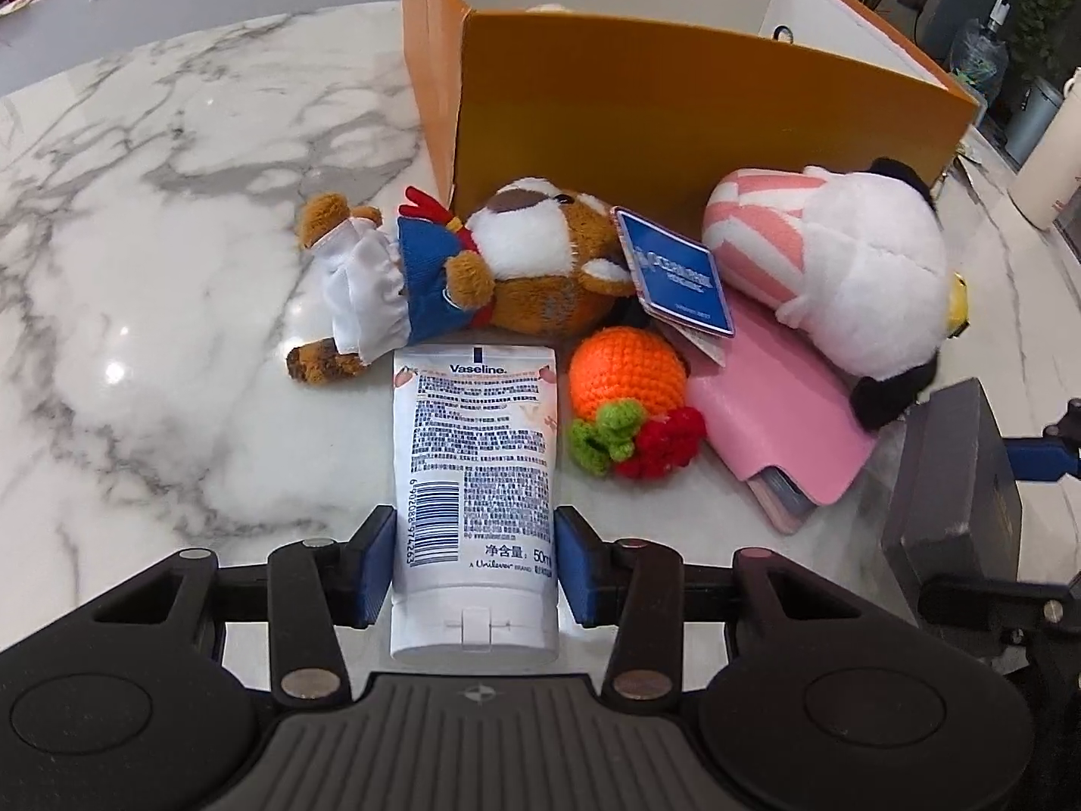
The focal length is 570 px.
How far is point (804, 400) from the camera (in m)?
0.19
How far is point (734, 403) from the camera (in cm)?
18.7
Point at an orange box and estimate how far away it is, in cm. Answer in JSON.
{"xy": [637, 95], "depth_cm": 18.1}
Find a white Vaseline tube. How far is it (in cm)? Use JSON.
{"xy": [477, 413], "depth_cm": 13.9}
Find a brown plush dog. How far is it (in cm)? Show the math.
Position in the image: (532, 263)
Endpoints: (324, 288), (616, 233)
Span in the image = √((616 − 324)² + (288 − 233)²) = 297 px
True span ≈ 9.9 cm
Depth = focal length × true span / span in the image = 570 × 9.9 / 297 = 19.0 cm
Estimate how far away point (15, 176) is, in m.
0.28
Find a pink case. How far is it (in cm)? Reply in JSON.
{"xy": [776, 407], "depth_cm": 18.7}
